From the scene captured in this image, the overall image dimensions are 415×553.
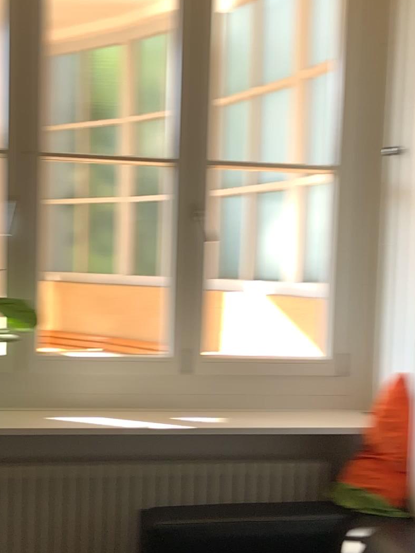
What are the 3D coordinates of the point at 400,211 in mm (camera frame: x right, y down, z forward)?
(685, -229, 3039)

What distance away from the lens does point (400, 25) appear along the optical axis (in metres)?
3.11

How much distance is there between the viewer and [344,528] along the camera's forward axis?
2.65 meters

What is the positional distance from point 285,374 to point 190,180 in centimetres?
84

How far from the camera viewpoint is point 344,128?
3307mm

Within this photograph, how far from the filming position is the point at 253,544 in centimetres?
260

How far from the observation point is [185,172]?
10.2 feet

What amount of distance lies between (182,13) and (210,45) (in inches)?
5.9

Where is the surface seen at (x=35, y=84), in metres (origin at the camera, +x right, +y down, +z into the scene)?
(-0.62, -0.69, 3.08)

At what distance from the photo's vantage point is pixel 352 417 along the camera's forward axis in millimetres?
3108

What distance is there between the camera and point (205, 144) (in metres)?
3.13

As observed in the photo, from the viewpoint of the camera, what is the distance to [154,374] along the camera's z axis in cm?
316

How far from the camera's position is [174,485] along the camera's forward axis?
3009mm

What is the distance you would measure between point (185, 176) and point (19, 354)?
0.88 metres

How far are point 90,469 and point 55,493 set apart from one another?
15cm

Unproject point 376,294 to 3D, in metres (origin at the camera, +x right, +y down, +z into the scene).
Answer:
(0.64, 0.07, 3.22)
